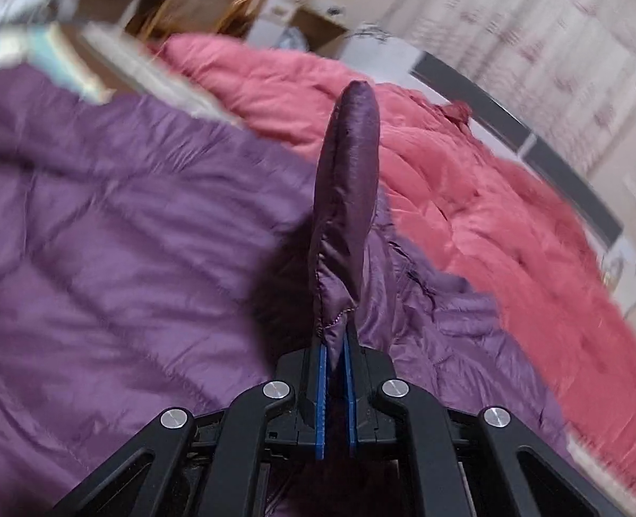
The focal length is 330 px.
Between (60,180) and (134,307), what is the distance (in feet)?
0.38

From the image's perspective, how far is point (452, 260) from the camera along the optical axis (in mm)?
401

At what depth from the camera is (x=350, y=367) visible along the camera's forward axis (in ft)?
0.31

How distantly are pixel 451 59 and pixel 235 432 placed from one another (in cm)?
238.7

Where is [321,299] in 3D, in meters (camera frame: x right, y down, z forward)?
(0.001, 0.014, 0.115)

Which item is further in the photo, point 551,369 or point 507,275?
point 507,275

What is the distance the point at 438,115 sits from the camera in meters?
1.47

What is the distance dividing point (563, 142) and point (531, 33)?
768 mm

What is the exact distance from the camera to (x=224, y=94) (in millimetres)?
467

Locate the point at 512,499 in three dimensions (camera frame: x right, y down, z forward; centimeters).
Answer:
(3.6, 4.7, 4.1)

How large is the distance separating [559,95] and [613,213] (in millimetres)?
872

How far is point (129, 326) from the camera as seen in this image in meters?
0.15

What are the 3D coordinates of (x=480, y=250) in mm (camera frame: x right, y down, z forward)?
(258, -11, 477)

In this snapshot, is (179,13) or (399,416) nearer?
(399,416)

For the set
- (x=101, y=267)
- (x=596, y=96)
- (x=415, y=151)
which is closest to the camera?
(x=101, y=267)

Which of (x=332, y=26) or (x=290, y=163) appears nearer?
(x=290, y=163)

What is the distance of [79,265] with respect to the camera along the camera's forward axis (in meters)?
0.15

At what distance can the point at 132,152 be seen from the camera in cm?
22.5

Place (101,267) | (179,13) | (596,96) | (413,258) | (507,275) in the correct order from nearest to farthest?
(101,267), (413,258), (507,275), (179,13), (596,96)

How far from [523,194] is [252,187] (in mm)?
1611

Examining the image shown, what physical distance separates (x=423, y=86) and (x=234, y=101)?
1.90 meters

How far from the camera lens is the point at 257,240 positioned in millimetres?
218

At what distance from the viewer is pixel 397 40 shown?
74.29 inches
